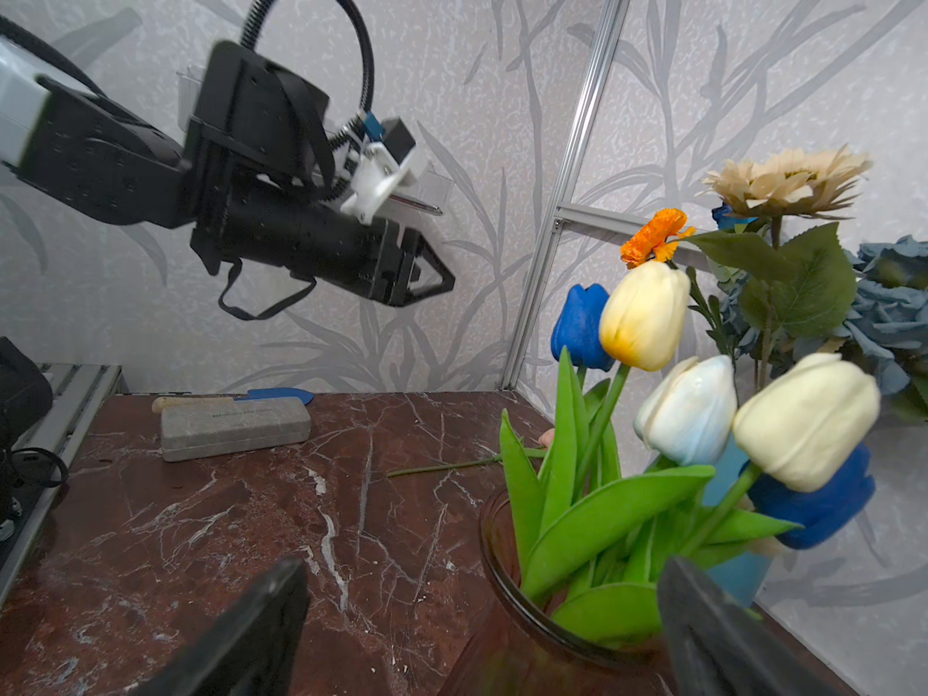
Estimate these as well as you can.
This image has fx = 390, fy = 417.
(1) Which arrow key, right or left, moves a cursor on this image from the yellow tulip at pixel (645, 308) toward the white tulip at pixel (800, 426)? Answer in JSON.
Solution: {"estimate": "right"}
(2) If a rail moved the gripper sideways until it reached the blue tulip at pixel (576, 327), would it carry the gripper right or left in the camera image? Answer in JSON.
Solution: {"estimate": "right"}
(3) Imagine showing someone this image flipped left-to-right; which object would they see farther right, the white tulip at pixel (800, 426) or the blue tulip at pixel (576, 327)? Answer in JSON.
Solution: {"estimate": "the blue tulip"}
